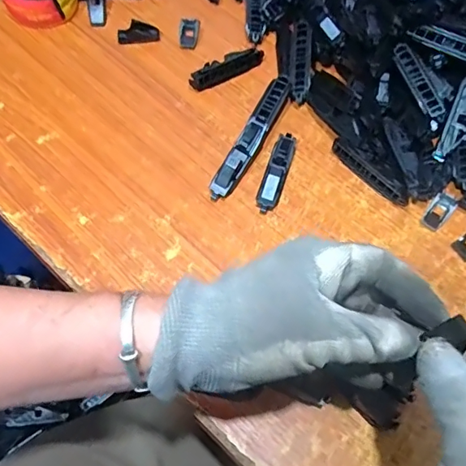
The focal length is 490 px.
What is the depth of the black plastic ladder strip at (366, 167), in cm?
42.6
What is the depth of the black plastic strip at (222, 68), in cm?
47.3
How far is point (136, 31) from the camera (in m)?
0.487
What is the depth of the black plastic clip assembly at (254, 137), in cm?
42.7
